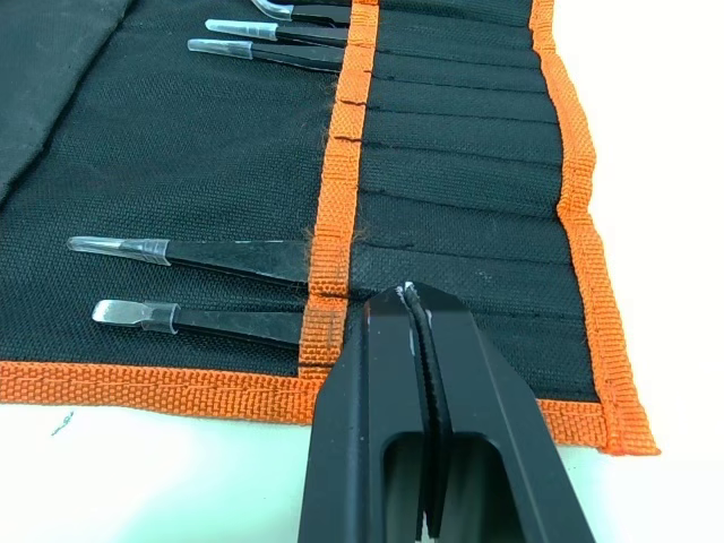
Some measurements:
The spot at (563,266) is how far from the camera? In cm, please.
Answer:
11.6 centimeters
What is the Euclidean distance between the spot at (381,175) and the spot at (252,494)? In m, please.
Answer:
0.086 meters
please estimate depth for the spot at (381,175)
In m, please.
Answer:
0.126 meters
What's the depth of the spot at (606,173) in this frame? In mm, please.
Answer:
135 millimeters
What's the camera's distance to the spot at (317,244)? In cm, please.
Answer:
11.0 centimeters
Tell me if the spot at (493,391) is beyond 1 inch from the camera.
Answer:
yes
